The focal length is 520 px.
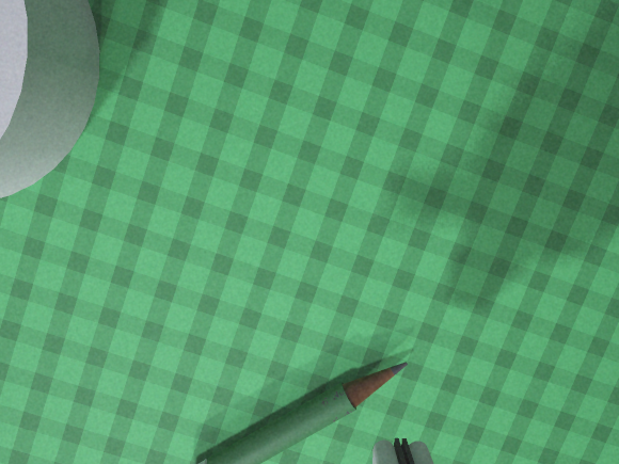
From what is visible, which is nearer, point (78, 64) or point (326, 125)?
point (78, 64)

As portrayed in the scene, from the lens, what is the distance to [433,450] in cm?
20.4

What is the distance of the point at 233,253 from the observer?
188 mm

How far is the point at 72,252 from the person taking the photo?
18.7 centimetres

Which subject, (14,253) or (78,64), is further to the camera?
(14,253)

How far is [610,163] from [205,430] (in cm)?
17.8

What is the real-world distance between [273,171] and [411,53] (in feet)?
0.204

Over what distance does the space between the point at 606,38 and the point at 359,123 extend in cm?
9.0

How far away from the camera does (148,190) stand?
18.3 centimetres

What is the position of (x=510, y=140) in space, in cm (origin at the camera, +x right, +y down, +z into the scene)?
(7.1, -3.3, 18.4)

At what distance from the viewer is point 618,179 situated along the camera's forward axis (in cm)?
18.7

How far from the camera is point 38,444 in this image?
0.199 meters

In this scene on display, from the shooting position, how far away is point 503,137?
18.3cm

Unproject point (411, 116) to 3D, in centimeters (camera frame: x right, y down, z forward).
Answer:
(3.6, -4.0, 18.1)

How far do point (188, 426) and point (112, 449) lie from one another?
0.098 ft

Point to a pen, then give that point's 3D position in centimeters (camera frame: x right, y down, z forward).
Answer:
(285, 432), at (-0.9, 7.2, 19.0)

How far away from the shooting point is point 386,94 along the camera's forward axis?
0.590 feet
